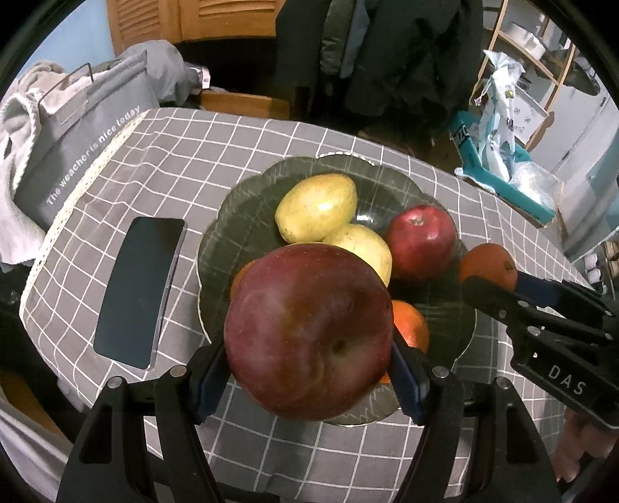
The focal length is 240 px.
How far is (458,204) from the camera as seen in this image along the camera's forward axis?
270 mm

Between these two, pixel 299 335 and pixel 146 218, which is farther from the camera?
pixel 146 218

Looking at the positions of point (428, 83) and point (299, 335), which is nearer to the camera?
point (299, 335)

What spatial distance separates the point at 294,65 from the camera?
0.40 meters

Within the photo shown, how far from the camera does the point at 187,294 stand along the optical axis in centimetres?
20.2

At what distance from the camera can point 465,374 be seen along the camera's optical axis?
0.573 feet

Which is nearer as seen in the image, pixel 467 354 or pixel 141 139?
pixel 467 354

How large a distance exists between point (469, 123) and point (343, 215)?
23.32 inches

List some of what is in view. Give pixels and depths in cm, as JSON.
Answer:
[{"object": "fruit bowl", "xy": [216, 239], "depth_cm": 18.6}]

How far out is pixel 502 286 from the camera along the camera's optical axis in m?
0.11

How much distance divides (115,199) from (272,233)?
0.716 ft

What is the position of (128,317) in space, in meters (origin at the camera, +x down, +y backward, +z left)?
(0.053, -0.170, 0.167)

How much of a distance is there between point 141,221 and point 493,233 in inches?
17.27

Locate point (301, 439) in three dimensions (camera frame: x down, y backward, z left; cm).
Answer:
(14.0, -14.8, 0.5)

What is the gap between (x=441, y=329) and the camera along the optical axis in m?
0.18

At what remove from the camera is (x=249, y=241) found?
0.22 meters

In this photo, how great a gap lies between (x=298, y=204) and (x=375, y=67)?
38.0cm

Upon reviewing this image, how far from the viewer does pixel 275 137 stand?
0.915 ft
